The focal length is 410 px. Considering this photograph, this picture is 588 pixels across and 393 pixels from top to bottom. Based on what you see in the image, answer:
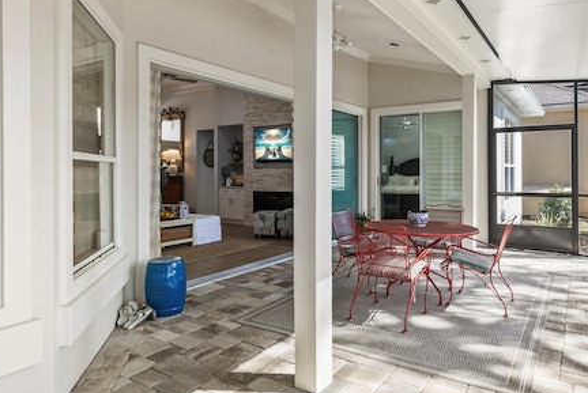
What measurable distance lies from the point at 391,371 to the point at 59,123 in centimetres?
248

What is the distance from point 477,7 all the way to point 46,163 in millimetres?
3521

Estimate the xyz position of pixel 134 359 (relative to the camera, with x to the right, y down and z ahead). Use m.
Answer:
(-1.09, 1.12, 3.01)

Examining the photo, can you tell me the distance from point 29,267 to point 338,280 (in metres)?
3.38

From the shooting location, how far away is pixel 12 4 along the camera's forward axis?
6.84 feet

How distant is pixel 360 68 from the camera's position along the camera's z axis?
23.6ft

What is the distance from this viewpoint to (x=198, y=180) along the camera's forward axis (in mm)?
11310

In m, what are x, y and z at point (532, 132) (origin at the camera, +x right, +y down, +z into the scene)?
(3.92, -1.05, 6.42)

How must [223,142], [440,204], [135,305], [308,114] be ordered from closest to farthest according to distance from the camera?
[308,114], [135,305], [440,204], [223,142]

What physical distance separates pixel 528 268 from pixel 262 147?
599cm

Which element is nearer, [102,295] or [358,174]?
[102,295]

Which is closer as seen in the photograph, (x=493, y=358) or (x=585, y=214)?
(x=493, y=358)

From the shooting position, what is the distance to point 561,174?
20.6 feet

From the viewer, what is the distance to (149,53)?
3.76 metres

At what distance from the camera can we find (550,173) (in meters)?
6.38

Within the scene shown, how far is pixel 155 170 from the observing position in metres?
4.24

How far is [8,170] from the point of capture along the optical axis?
213cm

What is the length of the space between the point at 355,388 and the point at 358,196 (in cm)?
505

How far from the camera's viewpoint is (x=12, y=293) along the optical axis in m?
2.17

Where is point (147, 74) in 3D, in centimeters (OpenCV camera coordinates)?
(-129, -110, 375)

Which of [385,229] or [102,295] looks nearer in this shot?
[102,295]

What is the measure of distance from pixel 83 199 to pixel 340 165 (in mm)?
4983

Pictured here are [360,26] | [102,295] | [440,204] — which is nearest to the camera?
[102,295]
